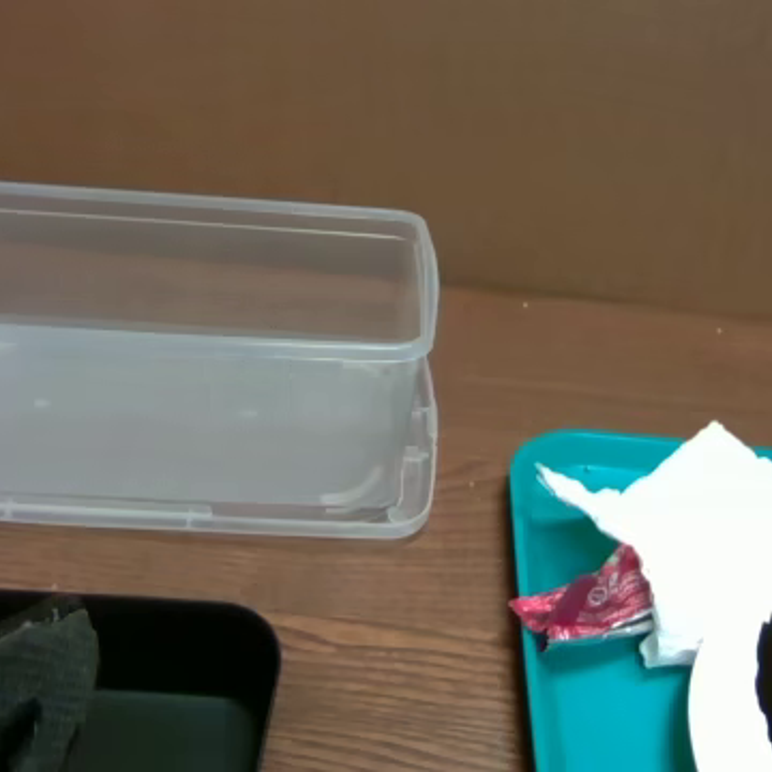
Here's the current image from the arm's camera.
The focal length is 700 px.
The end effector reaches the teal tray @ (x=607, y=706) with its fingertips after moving 2.7 inches to the right, 6.2 inches down and 4.6 inches forward.
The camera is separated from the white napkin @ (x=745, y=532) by 13.1 inches.
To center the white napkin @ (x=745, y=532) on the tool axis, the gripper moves 5.9 inches to the right and 5.4 inches down.
